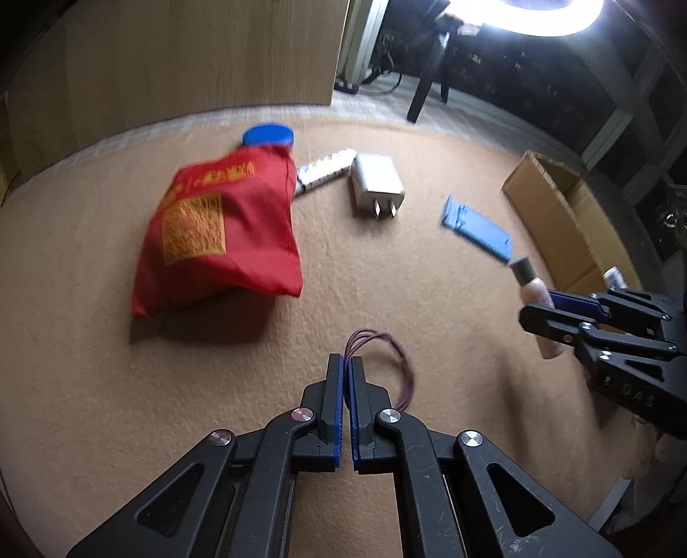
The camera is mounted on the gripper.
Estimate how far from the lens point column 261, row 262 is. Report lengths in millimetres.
128 mm.
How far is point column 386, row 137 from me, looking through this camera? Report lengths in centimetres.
26.2 cm.
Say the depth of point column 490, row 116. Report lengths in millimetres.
428 mm.
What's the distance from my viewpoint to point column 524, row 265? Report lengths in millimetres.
136 mm.
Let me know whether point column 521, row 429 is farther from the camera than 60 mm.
Yes.
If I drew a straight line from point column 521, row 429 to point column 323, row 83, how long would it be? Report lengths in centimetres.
41.3 cm.
